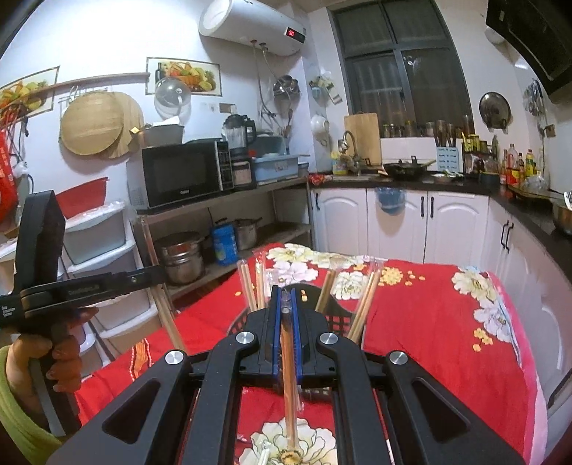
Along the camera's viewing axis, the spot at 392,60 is 146 centimeters out.
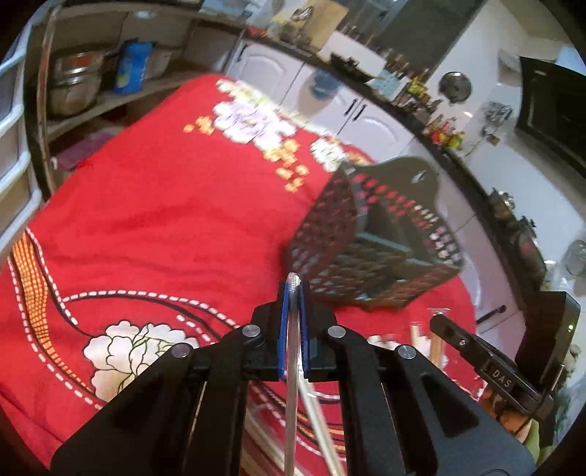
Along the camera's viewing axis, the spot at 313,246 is 19 centimeters out.
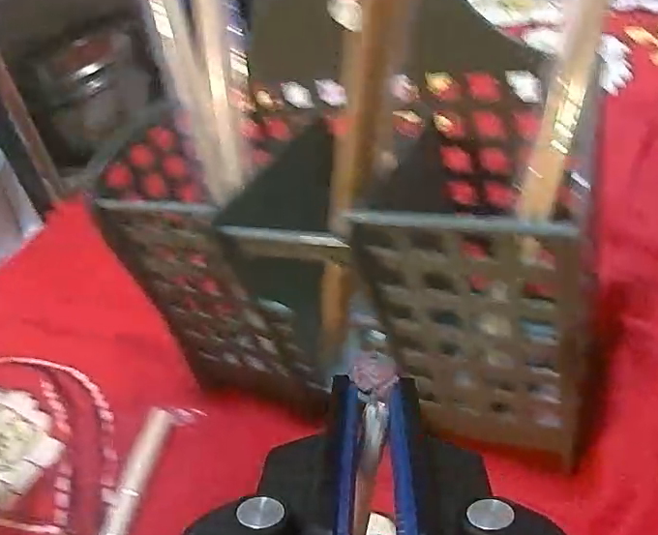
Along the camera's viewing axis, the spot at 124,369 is 29 centimeters out.
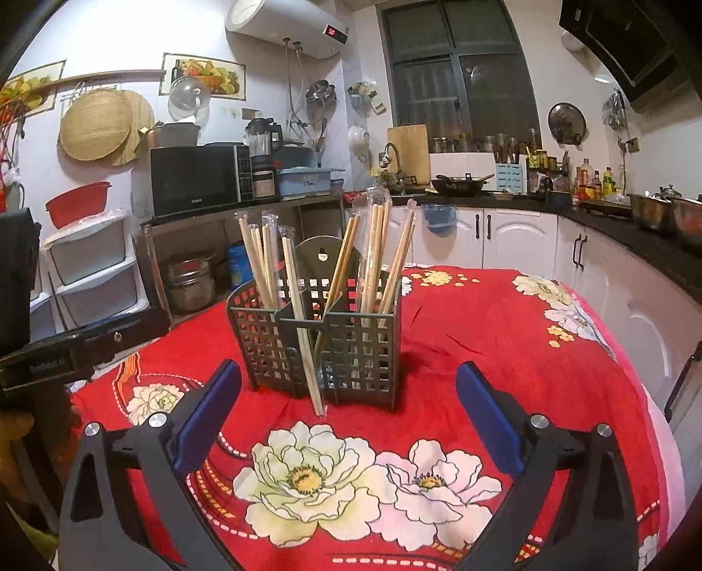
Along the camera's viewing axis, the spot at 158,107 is 84 centimeters out.
